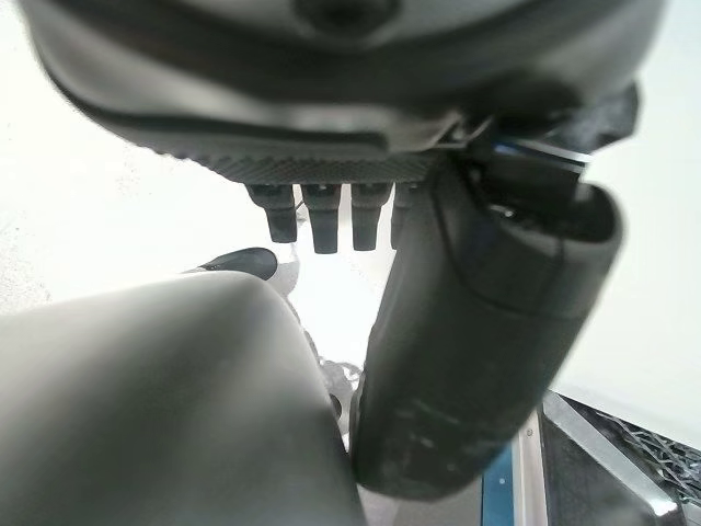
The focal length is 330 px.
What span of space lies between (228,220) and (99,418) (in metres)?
0.55

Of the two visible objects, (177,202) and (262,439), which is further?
(177,202)

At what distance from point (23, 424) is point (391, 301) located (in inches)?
3.31

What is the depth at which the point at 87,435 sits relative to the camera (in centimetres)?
7.0

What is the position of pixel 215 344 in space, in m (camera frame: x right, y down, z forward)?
(-0.044, 0.020, 0.100)

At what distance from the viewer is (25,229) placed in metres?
0.53

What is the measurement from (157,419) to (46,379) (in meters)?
0.03

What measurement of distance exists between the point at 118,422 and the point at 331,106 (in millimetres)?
80

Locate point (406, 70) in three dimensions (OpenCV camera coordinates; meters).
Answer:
(0.006, -0.029, 0.047)

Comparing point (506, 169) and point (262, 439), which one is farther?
point (262, 439)

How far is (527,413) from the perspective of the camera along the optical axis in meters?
0.06

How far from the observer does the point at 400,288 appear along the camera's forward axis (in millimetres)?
64

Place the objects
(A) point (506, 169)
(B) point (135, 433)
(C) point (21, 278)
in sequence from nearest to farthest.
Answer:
(A) point (506, 169) → (B) point (135, 433) → (C) point (21, 278)

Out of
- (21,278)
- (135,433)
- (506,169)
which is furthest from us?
(21,278)

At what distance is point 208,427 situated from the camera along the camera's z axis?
0.09 meters

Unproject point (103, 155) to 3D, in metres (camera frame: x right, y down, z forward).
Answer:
(-0.402, -0.189, 0.521)

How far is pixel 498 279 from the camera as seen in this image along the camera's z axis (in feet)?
0.15

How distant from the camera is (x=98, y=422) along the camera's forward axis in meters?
0.07

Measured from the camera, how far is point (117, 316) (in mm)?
99

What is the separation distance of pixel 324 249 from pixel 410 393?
0.340ft

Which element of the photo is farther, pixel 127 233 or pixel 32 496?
pixel 127 233

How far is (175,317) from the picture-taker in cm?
10.3

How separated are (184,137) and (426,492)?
9.2cm
